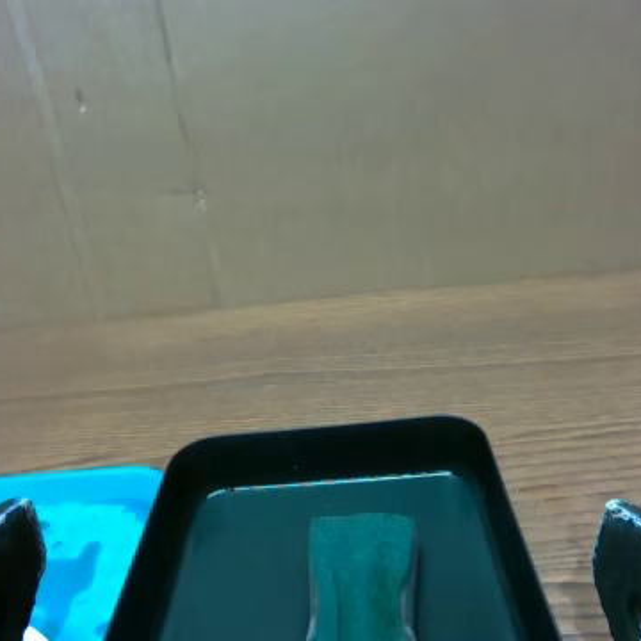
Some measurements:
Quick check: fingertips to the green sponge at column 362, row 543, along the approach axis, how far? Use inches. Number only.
5.6
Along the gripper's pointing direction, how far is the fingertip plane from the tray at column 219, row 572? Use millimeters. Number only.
153
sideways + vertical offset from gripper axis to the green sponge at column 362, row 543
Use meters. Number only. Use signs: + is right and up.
[+0.022, -0.149]
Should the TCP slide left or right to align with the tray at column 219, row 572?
left
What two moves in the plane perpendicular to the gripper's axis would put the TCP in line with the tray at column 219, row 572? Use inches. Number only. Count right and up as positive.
[-2.1, -7.2]
